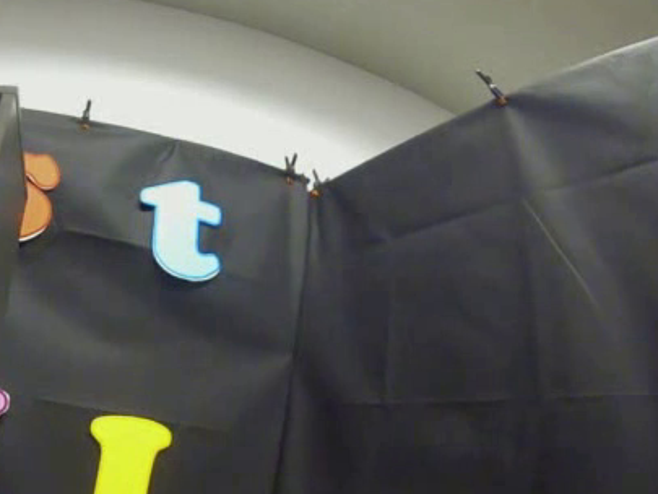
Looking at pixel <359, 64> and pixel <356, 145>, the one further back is pixel <359, 64>.
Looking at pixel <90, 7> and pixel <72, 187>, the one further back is pixel <90, 7>.
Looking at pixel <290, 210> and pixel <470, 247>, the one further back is pixel <290, 210>.
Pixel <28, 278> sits 70.5 cm from the camera.
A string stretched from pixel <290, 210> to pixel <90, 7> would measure 83.9 cm.
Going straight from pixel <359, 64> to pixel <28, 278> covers 125.8 cm.
